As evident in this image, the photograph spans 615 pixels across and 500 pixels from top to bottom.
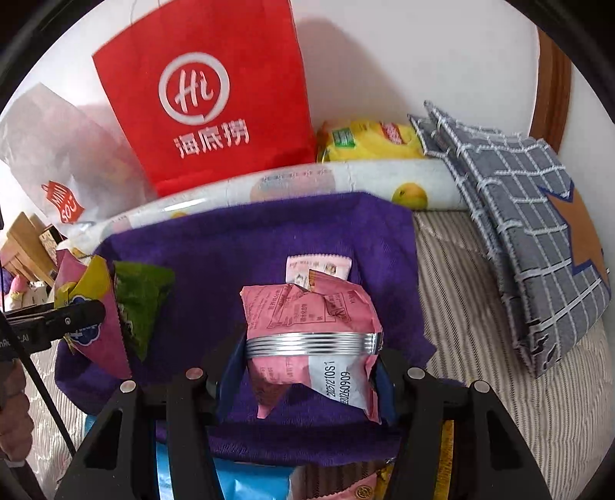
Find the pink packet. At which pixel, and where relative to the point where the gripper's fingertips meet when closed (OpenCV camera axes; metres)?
[308,319], offset (0.001, -0.015, -0.033)

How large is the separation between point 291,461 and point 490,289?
0.210m

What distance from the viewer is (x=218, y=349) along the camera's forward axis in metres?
0.089

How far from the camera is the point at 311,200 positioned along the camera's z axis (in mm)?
211

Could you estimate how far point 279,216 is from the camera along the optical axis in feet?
0.717

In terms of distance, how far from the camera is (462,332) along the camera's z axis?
15.2 centimetres

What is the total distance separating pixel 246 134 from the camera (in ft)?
0.710

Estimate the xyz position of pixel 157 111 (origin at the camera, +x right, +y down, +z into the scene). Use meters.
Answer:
(-0.162, -0.173, 0.183)

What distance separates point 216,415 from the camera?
0.202 feet

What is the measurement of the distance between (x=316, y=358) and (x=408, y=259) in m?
0.121

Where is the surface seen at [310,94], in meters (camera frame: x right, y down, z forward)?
(0.011, -0.253, 0.278)

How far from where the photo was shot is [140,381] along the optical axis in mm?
153

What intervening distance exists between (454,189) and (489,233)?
6.6 cm

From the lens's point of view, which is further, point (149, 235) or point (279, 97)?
point (149, 235)

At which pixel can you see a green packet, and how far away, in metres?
[140, 299], 0.166 metres

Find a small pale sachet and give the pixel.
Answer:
(319, 268)

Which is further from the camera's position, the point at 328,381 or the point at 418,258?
the point at 418,258

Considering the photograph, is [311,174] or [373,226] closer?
[373,226]

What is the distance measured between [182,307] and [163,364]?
0.055m

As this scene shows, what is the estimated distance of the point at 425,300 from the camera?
175 millimetres
